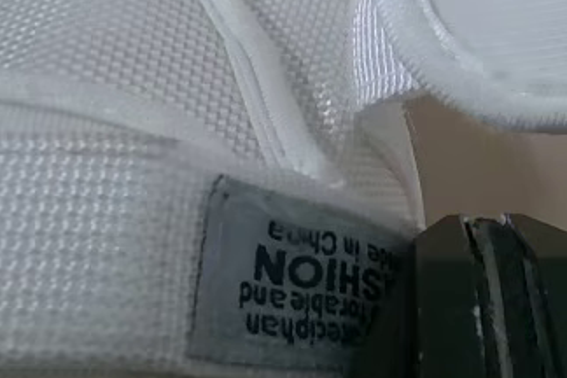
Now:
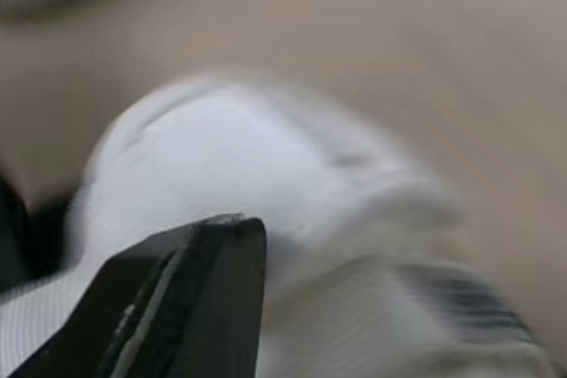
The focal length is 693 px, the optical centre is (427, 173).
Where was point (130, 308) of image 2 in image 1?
on the gripper
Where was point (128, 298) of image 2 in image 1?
on the gripper
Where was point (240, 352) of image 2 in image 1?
on the gripper
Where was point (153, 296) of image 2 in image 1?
on the gripper
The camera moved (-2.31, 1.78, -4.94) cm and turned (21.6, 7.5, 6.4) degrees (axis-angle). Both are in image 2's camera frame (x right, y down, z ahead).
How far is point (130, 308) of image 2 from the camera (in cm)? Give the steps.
Same point in image 1: it moves with the camera, so can't triangulate
Depth by eye ≈ 6.7 cm
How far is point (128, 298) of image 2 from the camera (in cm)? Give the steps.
Same point in image 1: it moves with the camera, so can't triangulate
Depth by eye ≈ 6.9 cm
